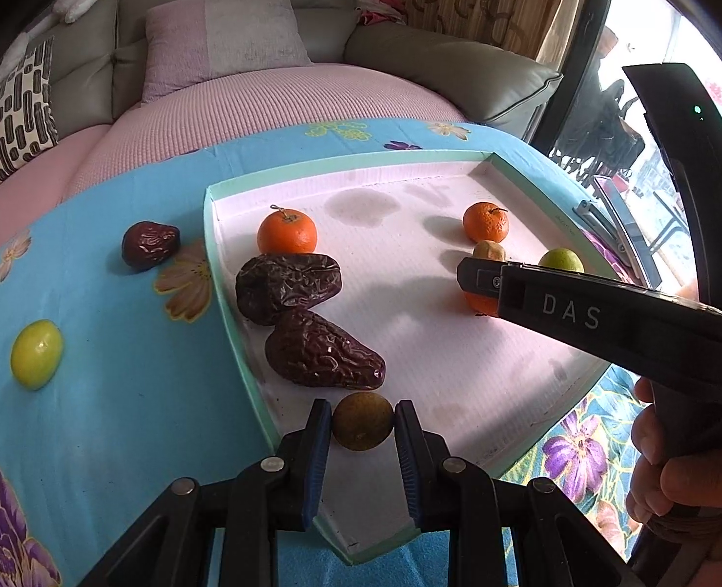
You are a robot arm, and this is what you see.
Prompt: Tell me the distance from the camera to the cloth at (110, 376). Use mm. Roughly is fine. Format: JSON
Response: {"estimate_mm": 123}

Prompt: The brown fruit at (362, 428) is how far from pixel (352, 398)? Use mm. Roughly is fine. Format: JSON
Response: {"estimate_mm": 13}

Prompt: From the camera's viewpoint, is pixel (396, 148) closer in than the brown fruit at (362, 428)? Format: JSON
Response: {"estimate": false}

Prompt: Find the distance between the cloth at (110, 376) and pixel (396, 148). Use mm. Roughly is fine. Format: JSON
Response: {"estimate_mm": 335}

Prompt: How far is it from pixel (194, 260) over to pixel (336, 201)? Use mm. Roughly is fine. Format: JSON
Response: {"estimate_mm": 115}

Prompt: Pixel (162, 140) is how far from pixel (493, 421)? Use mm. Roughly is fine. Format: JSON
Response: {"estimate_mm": 480}

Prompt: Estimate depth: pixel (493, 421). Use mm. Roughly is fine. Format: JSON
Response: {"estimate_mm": 139}

